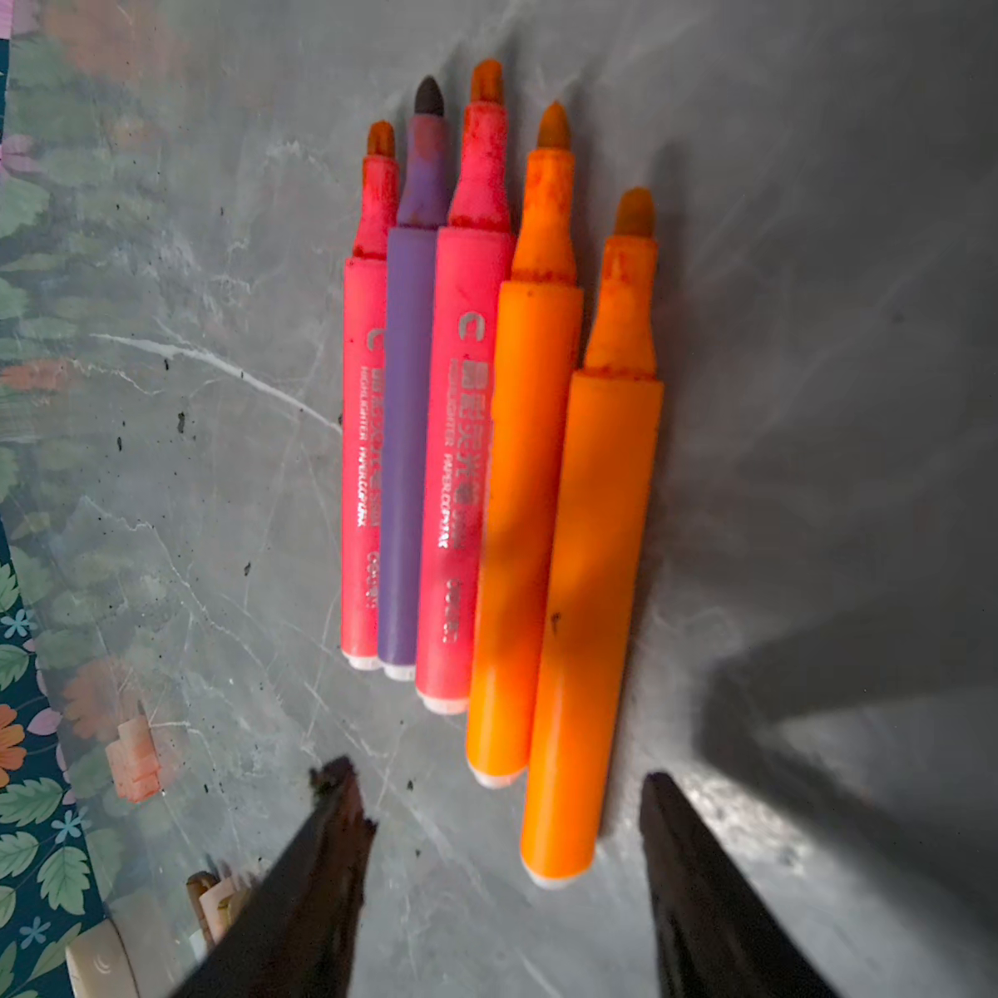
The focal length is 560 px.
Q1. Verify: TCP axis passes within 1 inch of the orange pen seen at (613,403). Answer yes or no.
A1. No

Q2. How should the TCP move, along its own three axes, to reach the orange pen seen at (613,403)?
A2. Right by 19 mm; up by 59 mm; forward by 22 mm

